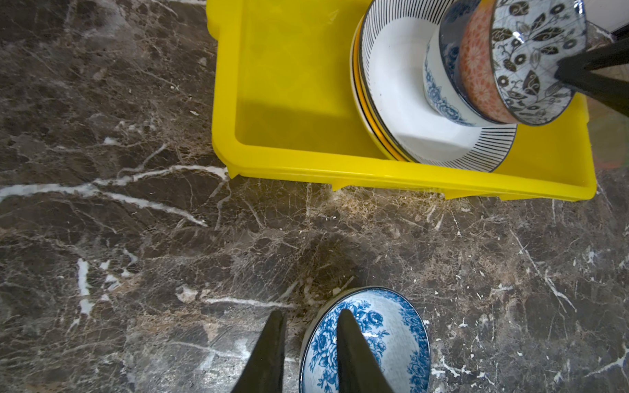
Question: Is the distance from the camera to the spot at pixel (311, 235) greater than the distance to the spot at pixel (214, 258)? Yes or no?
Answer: yes

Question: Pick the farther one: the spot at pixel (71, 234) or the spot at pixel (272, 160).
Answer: the spot at pixel (71, 234)

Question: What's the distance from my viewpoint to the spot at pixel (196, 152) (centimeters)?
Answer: 20.9 centimetres

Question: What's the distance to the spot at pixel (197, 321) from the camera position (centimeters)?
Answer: 19.5 centimetres

